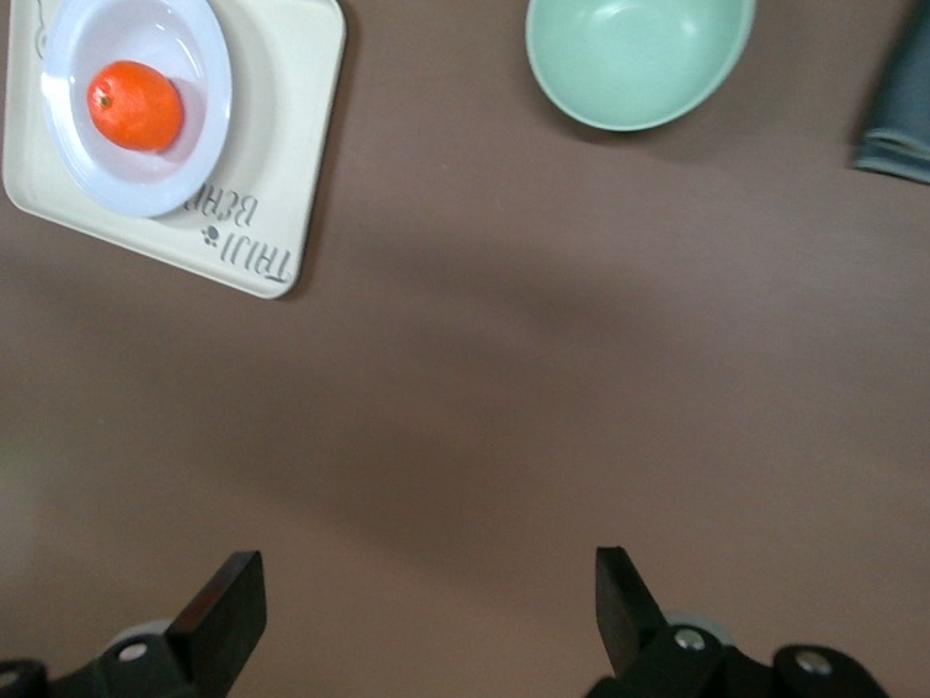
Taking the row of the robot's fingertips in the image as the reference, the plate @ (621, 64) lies above it.
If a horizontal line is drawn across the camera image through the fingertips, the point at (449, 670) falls below it.
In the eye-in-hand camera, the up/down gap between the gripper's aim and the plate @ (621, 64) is 0.234 m up.
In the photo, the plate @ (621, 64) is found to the right of the gripper.
